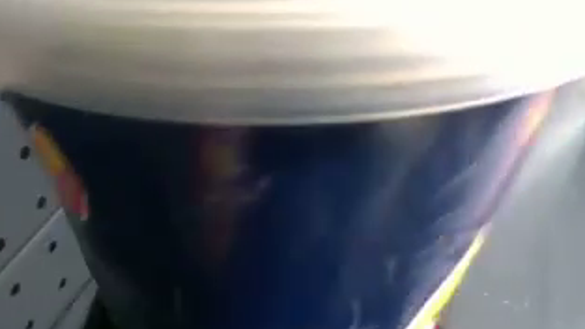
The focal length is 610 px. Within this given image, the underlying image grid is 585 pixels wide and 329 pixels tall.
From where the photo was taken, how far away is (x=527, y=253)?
30.2 cm

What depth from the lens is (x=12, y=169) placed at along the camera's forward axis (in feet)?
0.68

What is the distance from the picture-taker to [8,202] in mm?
210

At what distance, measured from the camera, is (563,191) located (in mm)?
338

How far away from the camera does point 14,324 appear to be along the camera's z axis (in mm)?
224

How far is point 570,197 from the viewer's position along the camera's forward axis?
1.097ft

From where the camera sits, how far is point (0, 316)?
0.21m
